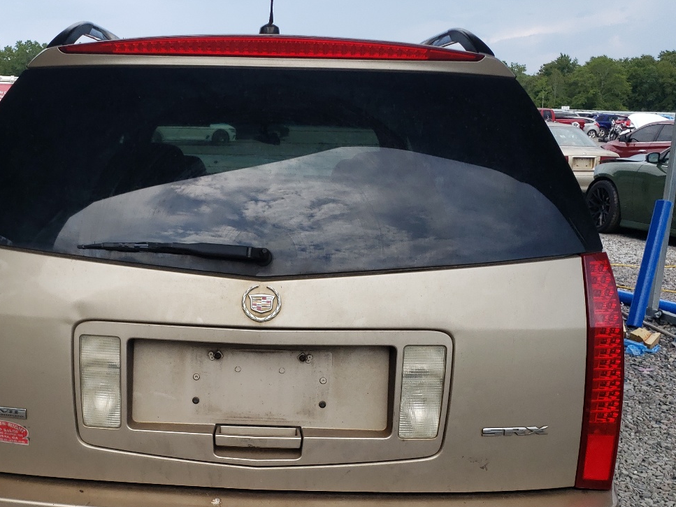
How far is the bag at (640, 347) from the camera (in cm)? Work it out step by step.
Endpoints: (624, 343), (660, 348)
True size ≈ 24.7 cm
Size in the image = √((660 − 624)² + (348 − 343)²) = 36 px
Focal length ≈ 840 px
Distance from the camera = focal length × true size ÷ size in the image = 840 × 24.7 ÷ 36 = 576.3 cm
